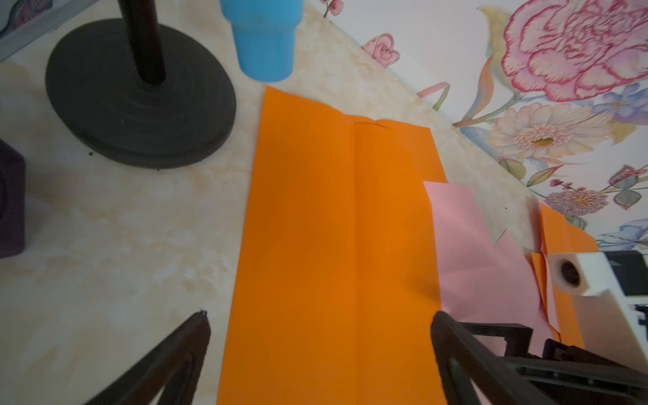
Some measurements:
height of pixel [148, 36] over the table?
5.3 centimetres

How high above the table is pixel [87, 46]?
2.0 centimetres

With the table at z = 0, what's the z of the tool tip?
8.3 centimetres

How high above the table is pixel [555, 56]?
12.5 centimetres

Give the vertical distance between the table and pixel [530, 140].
5.2 centimetres

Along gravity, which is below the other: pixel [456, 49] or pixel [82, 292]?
pixel [82, 292]

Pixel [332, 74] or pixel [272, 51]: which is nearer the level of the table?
pixel [332, 74]

